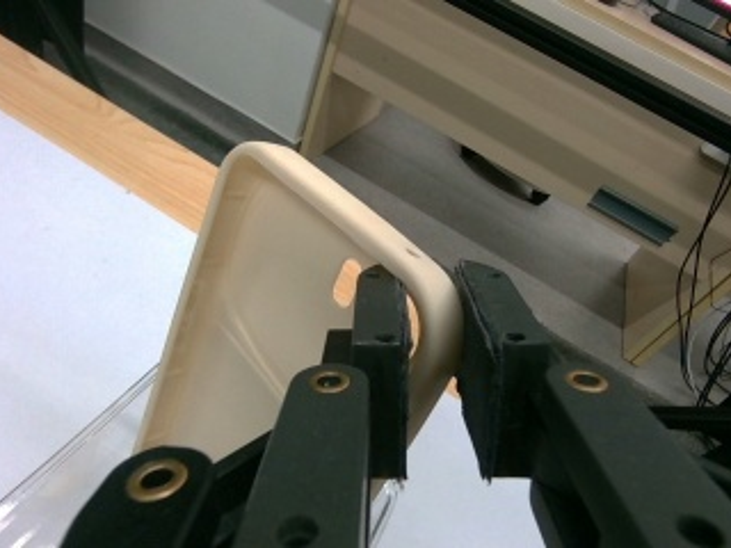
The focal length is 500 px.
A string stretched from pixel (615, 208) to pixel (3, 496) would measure 130.7 centimeters.
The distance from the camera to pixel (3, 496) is 20.4 centimeters.
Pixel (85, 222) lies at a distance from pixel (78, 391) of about 12.3 centimeters.
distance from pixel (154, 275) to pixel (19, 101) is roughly 23.5 centimeters
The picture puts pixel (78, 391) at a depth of 24.2 centimeters.
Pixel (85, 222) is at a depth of 31.9 centimeters.
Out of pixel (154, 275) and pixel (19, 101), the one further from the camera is pixel (19, 101).
